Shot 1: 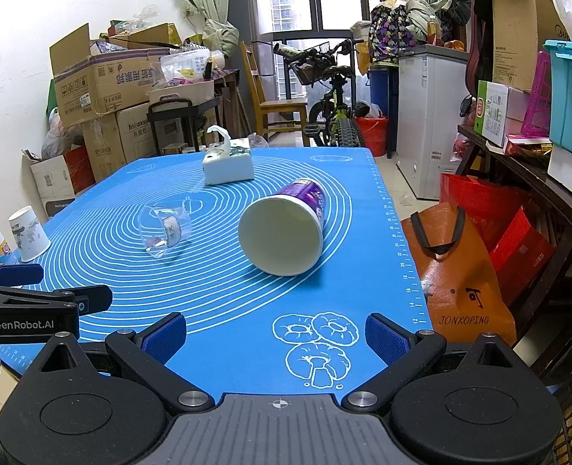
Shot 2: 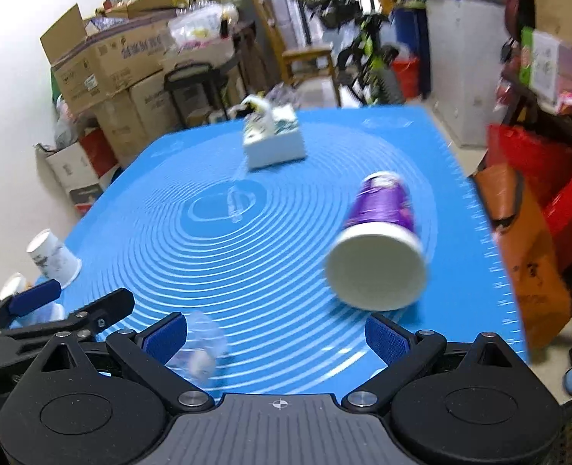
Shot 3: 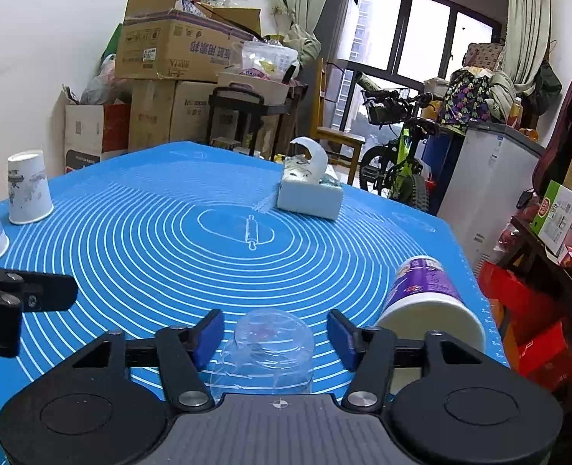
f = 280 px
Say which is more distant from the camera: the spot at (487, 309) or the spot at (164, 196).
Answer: The spot at (164, 196)
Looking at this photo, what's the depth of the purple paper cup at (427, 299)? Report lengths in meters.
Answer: 0.149m
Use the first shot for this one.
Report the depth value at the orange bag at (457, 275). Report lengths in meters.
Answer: 0.557m
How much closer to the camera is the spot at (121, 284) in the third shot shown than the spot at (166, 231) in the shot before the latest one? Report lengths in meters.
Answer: 0.167m
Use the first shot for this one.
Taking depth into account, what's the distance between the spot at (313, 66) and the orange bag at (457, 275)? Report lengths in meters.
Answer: 1.310m
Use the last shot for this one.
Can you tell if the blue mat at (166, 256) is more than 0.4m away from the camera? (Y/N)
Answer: N
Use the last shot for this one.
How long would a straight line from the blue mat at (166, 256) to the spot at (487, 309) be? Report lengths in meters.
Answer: 0.379m
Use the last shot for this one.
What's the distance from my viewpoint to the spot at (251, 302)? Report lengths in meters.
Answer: 0.231m
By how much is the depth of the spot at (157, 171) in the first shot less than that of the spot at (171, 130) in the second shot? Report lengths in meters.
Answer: 0.306m
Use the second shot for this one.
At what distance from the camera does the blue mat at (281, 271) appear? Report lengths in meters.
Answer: 0.283m
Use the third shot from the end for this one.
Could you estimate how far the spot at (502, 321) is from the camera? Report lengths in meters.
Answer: 0.482m
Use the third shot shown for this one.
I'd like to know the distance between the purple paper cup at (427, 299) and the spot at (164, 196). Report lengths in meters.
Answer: 0.351m
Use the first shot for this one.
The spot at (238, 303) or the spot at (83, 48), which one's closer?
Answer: The spot at (238, 303)
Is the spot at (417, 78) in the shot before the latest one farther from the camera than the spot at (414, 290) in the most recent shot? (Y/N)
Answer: Y
